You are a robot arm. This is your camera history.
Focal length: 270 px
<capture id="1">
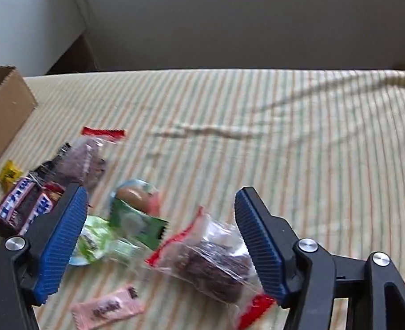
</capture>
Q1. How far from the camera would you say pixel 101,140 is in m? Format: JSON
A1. {"estimate_m": 0.222}

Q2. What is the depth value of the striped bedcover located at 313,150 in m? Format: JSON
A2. {"estimate_m": 0.222}

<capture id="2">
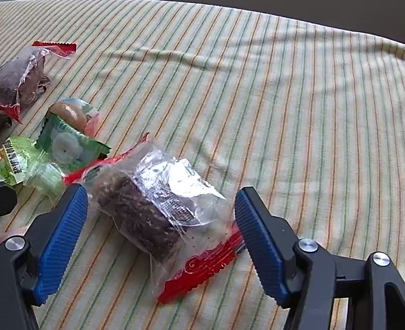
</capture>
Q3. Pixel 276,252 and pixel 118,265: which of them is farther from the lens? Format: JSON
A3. {"estimate": "pixel 118,265"}

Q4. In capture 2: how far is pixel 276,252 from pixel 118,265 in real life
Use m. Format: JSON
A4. {"estimate_m": 0.079}

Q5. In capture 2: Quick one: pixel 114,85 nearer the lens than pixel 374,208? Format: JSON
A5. {"estimate": false}

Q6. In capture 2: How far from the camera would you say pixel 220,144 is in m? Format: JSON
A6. {"estimate_m": 0.162}

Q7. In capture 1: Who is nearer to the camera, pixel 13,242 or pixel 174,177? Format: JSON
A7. {"estimate": "pixel 13,242"}

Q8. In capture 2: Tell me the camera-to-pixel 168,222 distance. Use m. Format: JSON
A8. {"estimate_m": 0.110}

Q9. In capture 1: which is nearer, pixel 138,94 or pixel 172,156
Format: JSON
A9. {"estimate": "pixel 172,156"}

